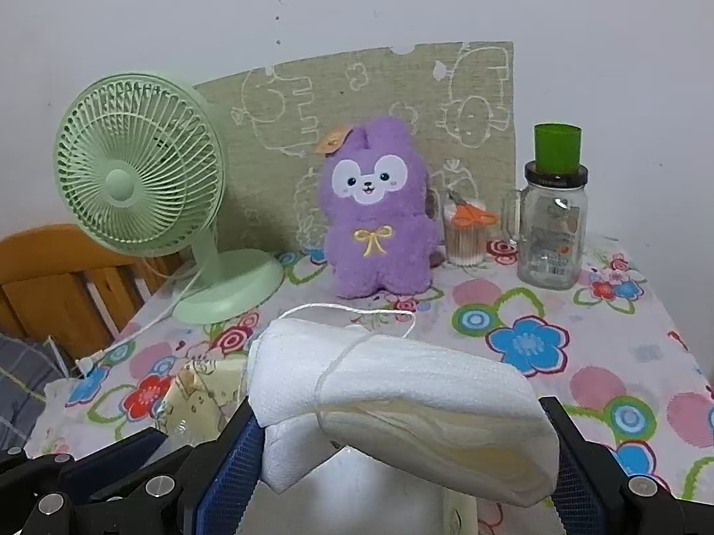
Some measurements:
Horizontal centring requires the green fan to move toward the right.
In this photo, the way the green fan must go, left or right, to reach the purple plush toy is right.
